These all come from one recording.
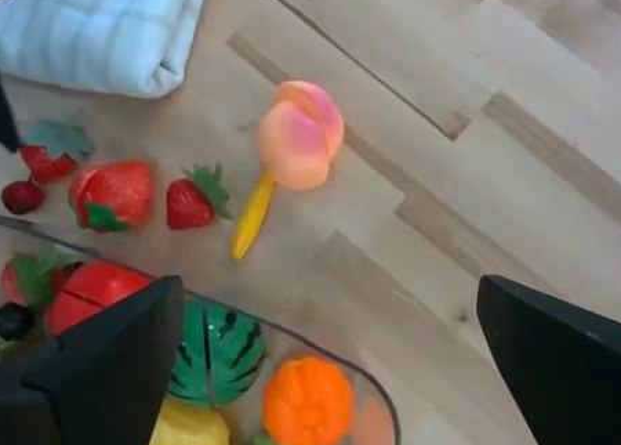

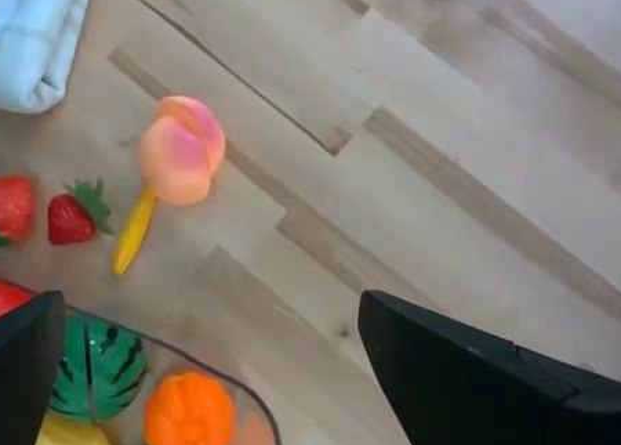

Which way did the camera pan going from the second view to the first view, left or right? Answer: left
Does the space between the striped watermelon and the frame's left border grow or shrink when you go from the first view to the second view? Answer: shrink
